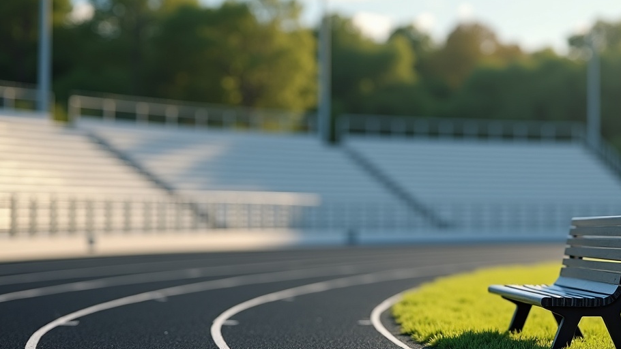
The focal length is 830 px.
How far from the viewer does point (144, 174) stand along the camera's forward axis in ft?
93.8

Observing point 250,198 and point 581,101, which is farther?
point 581,101

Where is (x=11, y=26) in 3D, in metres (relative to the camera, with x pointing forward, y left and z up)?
(52.04, 18.48, 9.16)

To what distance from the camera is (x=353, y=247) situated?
24043 mm

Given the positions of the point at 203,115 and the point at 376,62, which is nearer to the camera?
the point at 203,115

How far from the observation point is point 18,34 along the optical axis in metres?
52.1

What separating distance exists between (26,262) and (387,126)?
79.3 ft

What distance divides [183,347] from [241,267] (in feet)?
30.7

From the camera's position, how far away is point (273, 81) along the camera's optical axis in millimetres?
51365

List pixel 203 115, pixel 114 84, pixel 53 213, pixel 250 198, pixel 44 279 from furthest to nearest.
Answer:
pixel 114 84 > pixel 203 115 > pixel 250 198 > pixel 53 213 > pixel 44 279

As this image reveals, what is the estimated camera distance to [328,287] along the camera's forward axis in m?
12.8

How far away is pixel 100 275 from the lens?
47.9 feet

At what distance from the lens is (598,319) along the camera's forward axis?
27.6 ft

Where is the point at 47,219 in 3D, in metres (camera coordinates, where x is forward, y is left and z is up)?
(22.58, 7.11, -1.23)

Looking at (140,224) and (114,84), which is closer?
(140,224)

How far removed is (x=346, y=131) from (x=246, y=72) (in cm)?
1423

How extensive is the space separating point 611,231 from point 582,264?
1.93 feet

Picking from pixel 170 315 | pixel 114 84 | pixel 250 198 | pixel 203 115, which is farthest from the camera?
pixel 114 84

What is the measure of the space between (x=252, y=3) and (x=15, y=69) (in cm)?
1538

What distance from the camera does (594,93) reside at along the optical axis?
40047 mm

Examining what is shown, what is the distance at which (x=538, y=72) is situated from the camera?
205 ft

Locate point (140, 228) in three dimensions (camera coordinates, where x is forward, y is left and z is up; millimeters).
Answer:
(24015, 4914, -1550)

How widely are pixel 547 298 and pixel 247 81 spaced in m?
46.1
